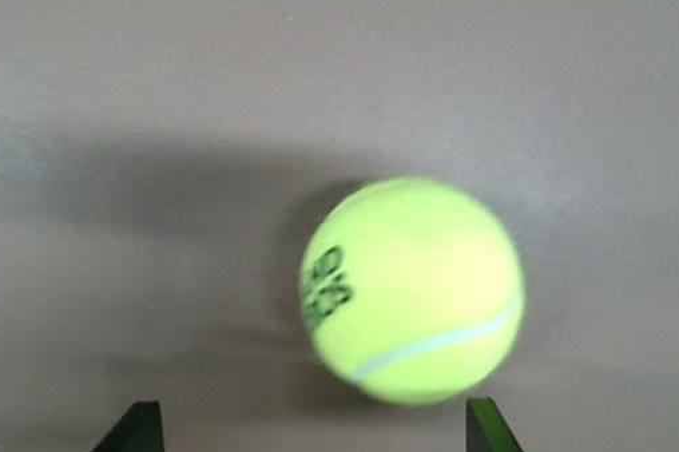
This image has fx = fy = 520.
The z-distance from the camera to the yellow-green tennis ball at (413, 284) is 5 inches.
